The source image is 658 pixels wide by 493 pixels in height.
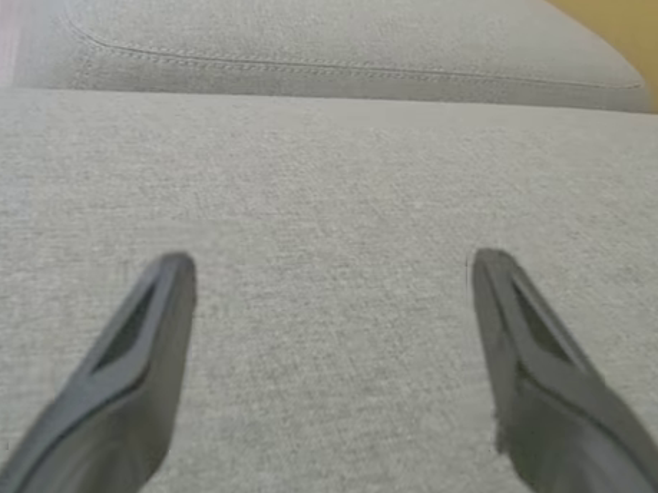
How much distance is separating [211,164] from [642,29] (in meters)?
0.627

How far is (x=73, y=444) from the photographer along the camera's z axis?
0.071m

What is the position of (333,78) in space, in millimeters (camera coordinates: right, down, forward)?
(3, -128, 525)

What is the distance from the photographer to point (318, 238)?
22.4 cm

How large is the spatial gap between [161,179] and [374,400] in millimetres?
116

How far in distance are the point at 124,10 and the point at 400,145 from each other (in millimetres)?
299

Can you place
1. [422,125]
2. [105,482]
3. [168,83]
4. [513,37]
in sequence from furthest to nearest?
[513,37] → [168,83] → [422,125] → [105,482]

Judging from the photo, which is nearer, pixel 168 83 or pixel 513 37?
pixel 168 83

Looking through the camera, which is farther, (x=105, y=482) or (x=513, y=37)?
(x=513, y=37)

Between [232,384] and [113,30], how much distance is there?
0.395 m

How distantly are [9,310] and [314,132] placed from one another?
6.56 inches

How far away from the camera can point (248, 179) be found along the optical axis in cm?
25.2

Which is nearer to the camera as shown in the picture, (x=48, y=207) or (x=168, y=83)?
(x=48, y=207)

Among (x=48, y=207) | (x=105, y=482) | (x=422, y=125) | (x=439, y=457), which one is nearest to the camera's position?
(x=105, y=482)

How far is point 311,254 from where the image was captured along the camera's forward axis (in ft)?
0.708

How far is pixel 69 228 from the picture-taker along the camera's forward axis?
205 millimetres

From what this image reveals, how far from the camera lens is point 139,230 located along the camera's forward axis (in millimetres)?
211

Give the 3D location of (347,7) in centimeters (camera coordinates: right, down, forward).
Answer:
(1.5, -19.7, 57.1)

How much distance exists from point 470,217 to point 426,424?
104 mm

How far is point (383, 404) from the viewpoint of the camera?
170 mm

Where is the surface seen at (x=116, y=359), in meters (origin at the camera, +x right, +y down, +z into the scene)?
(-0.025, 0.013, 0.083)

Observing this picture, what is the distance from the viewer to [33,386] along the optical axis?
156mm

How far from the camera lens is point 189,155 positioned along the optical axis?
0.862 ft
